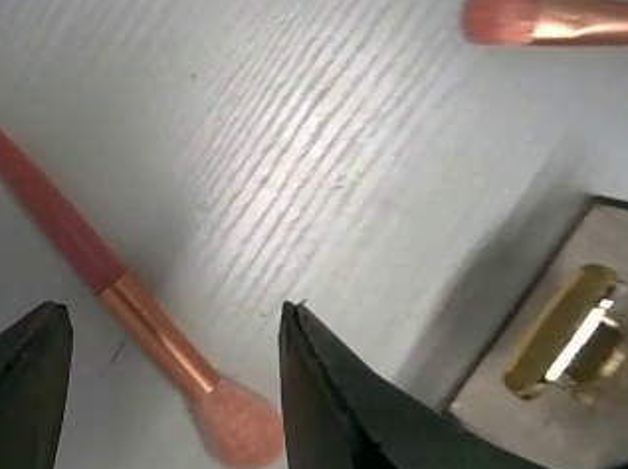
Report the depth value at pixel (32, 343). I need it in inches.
Approximately 4.4 in
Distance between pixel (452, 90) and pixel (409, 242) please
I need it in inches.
Approximately 1.7 in
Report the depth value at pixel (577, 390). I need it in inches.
Approximately 7.6 in
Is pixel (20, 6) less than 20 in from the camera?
Yes
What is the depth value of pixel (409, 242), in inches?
Approximately 8.8 in
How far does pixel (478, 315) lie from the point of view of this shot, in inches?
Approximately 9.2 in
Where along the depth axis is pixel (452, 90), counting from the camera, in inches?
Approximately 8.6 in
